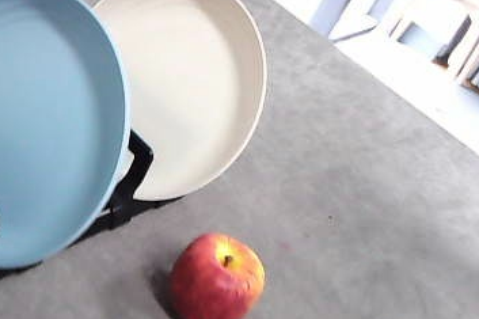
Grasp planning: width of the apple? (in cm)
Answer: 7 cm
